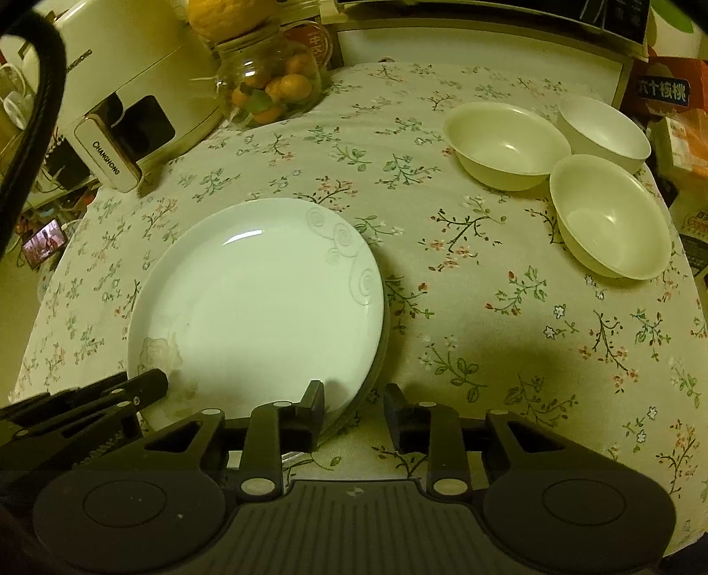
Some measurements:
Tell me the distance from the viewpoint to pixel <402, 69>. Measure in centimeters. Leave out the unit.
38.1
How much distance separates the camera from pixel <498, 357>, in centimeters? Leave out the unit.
19.5
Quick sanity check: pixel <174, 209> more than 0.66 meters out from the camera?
no
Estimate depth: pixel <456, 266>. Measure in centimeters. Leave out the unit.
22.9
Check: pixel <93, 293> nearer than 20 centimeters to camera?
no
